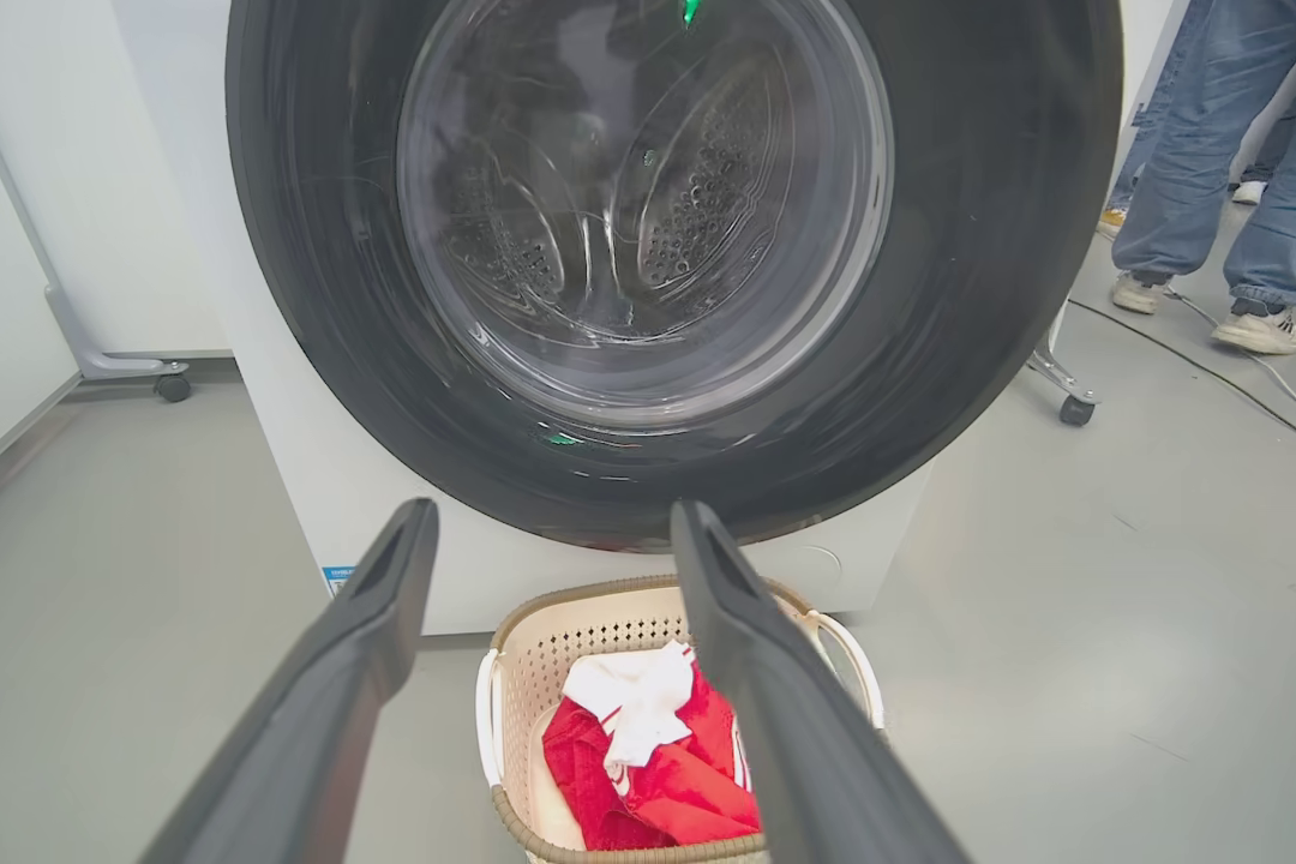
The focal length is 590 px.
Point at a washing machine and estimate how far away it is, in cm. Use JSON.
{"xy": [643, 247], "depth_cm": 42.1}
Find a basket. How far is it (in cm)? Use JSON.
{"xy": [617, 616], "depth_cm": 51.8}
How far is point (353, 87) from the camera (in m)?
0.320
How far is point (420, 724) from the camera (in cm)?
55.2
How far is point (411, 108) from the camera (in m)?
0.341
